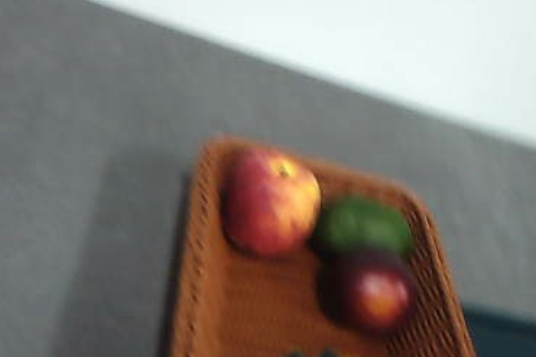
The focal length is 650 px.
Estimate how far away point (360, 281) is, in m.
0.44
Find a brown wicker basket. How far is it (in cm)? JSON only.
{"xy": [249, 312], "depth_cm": 44.6}
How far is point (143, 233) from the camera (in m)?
0.48
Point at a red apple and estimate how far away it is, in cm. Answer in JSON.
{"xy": [270, 191], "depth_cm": 45.2}
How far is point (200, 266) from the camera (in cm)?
39.0
